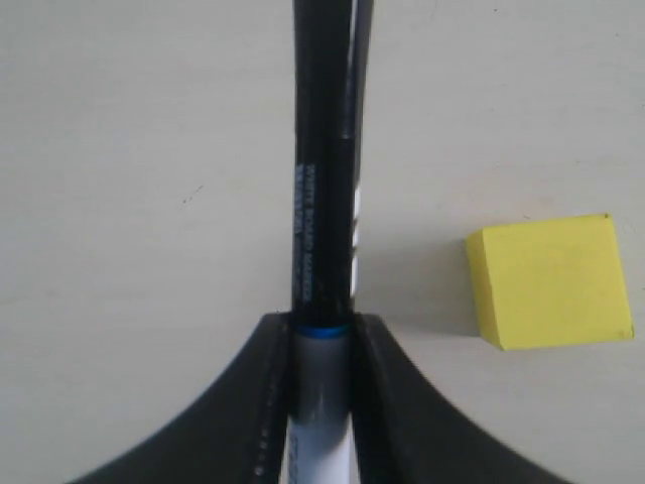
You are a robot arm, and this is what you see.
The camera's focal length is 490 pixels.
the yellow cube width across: 7.6cm
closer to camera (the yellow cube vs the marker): The marker
